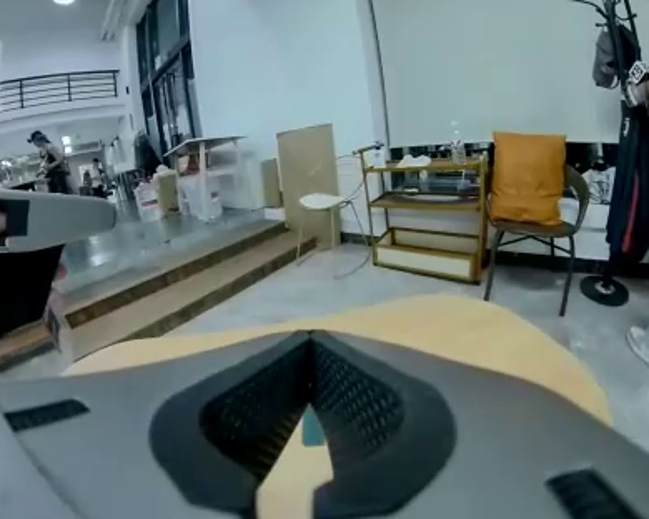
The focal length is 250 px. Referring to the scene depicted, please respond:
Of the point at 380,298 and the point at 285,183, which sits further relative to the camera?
the point at 285,183

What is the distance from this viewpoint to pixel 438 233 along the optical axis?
1.59m

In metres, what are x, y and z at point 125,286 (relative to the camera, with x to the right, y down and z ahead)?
(-1.189, 0.217, 1.285)

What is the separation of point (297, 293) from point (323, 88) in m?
1.50

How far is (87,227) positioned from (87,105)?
7432 millimetres

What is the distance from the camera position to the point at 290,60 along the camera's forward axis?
1.64 m

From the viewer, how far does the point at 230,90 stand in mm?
2146

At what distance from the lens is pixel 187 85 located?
3.01m

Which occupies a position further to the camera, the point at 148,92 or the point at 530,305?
the point at 148,92

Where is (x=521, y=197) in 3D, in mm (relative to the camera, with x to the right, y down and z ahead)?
(981, -264, 1045)

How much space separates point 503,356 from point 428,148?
5.126 feet

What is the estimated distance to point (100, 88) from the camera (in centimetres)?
382.8

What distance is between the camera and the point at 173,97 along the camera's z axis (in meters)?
3.38

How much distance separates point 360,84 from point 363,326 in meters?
1.63

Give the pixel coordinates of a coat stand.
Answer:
(604, 7)

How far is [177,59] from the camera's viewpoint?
2.92m

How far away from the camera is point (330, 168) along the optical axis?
1875 millimetres

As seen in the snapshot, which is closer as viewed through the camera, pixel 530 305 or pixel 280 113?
pixel 530 305
